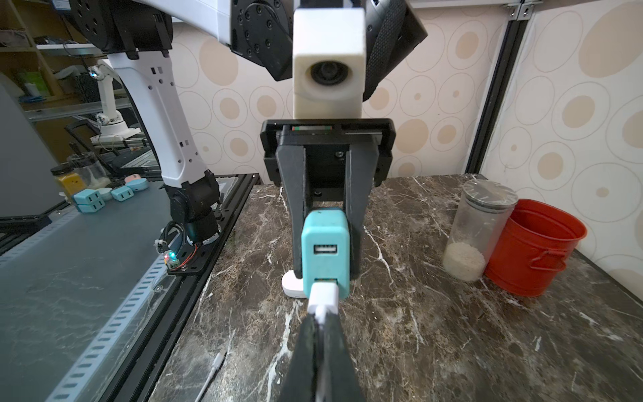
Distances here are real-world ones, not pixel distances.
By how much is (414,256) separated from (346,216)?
1.166 feet

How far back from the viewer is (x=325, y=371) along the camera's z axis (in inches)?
2.84

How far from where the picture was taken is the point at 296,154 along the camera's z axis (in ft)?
0.500

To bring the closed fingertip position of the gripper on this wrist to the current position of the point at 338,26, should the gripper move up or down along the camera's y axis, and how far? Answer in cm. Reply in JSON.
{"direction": "up", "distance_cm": 11.6}

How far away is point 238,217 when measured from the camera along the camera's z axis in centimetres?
58.1

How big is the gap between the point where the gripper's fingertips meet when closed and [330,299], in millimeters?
12

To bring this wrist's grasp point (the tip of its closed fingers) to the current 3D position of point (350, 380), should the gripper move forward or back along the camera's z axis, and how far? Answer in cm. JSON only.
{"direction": "back", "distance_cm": 3.2}

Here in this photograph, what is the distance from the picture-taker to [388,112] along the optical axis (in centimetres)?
68.1

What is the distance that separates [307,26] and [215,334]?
0.390 metres

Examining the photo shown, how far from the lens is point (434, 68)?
623 millimetres

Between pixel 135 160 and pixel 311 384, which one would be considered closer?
pixel 311 384

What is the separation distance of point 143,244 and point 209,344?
32.0cm

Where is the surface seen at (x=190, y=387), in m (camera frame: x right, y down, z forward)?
(-0.167, 0.224, 0.288)

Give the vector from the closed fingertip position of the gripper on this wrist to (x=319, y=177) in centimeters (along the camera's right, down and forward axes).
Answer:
(-0.1, -6.8, 9.2)

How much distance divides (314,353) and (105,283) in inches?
21.65

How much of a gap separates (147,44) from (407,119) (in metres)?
0.633

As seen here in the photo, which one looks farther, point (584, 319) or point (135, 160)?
point (135, 160)

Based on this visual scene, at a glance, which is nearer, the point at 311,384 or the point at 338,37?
the point at 311,384

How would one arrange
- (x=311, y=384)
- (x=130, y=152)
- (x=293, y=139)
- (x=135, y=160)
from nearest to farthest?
(x=311, y=384) < (x=293, y=139) < (x=135, y=160) < (x=130, y=152)

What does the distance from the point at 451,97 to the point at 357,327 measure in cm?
65.1

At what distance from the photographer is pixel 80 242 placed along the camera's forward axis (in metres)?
0.530

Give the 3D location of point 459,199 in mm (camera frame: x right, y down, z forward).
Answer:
(367, -2, 595)

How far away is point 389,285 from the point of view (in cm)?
39.3

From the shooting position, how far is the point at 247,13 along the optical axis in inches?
7.92

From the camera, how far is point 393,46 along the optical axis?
17.6 centimetres

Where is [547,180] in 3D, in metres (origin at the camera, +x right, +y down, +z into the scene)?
(0.529, -0.042, 0.523)

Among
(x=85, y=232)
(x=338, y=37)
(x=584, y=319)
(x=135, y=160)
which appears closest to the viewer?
(x=338, y=37)
